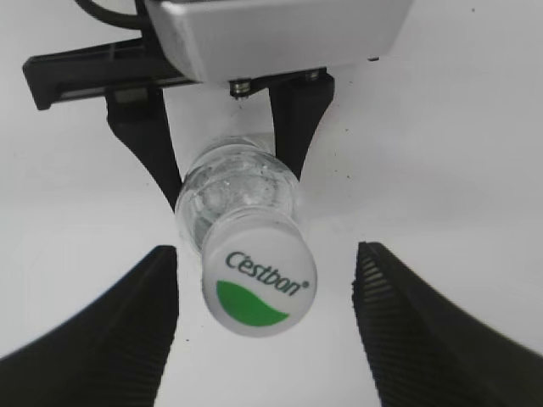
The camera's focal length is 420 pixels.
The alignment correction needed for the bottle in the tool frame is three millimetres left and twelve millimetres up.
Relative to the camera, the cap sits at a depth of one hundred eleven millimetres.
